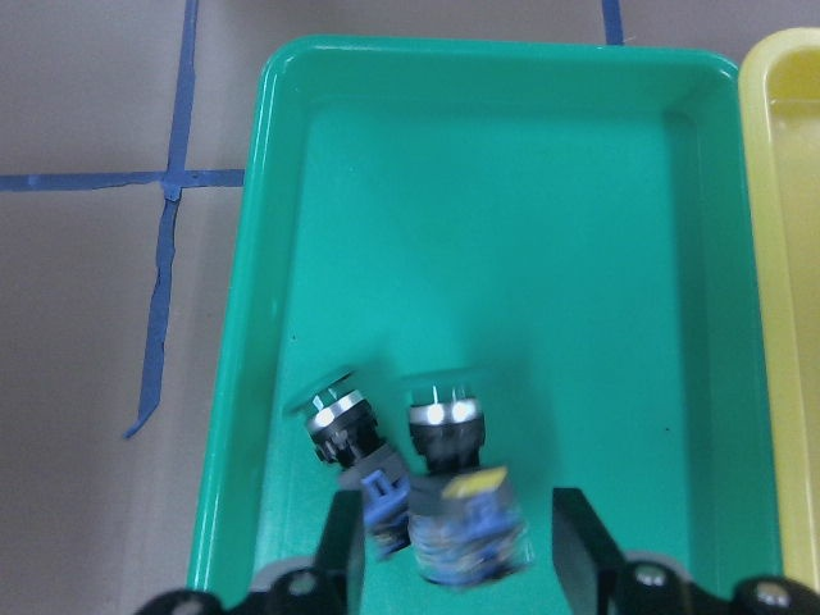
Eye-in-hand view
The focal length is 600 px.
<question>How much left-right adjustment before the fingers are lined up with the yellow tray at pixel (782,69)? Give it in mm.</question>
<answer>Approximately 173 mm right.</answer>
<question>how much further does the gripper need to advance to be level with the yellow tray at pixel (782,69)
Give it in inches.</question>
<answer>Close to 6.1 in.</answer>
